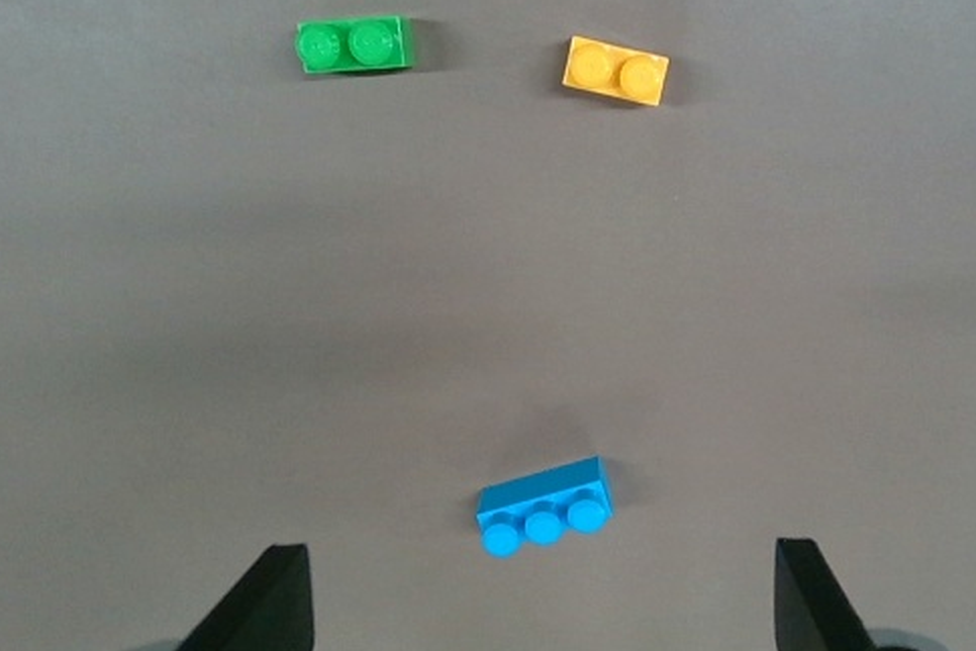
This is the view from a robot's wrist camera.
Question: Moving the green brick at (332, 43) which way, right or left, would make it more off-centre in the picture?
Answer: left

Question: Taking image rows numbered from the top, is the row of the green brick at (332, 43) minus the row of the blue brick at (534, 508) negative or positive?
Answer: negative

Question: Compared with panning left, does panning the camera right carry less or more chance of the green brick at (332, 43) blocking the middle of the view?
Answer: less

